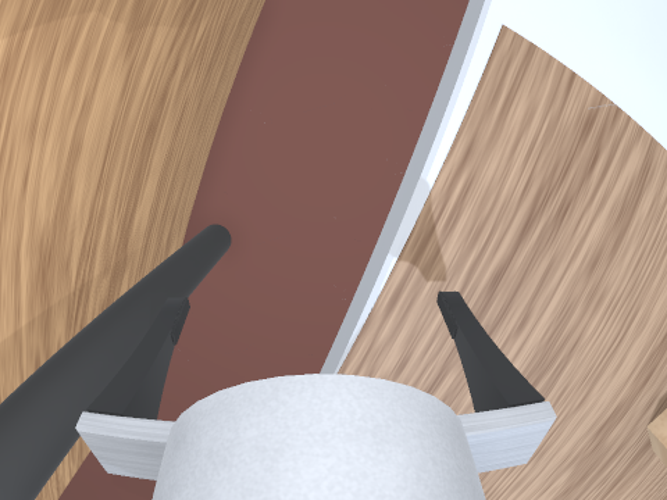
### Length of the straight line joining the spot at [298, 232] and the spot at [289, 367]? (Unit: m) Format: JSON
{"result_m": 0.435}

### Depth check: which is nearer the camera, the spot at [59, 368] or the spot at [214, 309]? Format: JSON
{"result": "spot at [59, 368]"}

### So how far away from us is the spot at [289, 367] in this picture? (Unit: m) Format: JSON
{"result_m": 1.227}

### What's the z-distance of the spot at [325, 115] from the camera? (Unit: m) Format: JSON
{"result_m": 1.026}

